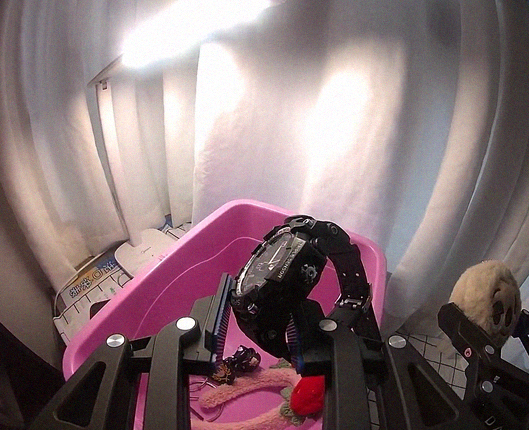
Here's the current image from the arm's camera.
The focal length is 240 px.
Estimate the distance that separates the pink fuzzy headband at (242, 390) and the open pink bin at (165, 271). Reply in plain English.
The 3D distance between the pink fuzzy headband at (242, 390) and the open pink bin at (165, 271) comes to 0.208 m.
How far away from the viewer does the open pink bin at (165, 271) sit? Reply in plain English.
From the viewpoint of this photo, the open pink bin at (165, 271) is 0.262 m away.
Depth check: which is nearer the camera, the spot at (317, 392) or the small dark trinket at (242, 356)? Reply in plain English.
Checking the spot at (317, 392) against the small dark trinket at (242, 356), the one with less depth is the spot at (317, 392).
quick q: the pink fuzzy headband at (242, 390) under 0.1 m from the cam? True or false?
False
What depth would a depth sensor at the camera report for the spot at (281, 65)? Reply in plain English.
The spot at (281, 65) sits 0.281 m from the camera.
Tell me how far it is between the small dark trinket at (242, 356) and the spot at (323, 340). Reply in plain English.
The vector from the small dark trinket at (242, 356) to the spot at (323, 340) has a length of 0.269 m.
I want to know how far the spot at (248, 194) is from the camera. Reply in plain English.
The range from the camera to the spot at (248, 194) is 0.397 m.
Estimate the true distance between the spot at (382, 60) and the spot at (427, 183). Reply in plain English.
A straight line from the spot at (382, 60) to the spot at (427, 183) would be 0.163 m long.
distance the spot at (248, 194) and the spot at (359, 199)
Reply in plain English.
Taking depth into account, the spot at (248, 194) and the spot at (359, 199) are 0.186 m apart.
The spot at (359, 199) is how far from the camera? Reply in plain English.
Seen from the camera, the spot at (359, 199) lies at a depth of 0.290 m.
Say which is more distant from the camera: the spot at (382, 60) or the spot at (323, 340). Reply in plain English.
Between the spot at (382, 60) and the spot at (323, 340), the greater distance from the camera belongs to the spot at (382, 60).
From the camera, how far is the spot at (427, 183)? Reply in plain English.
From the look of it, the spot at (427, 183) is 0.248 m from the camera.
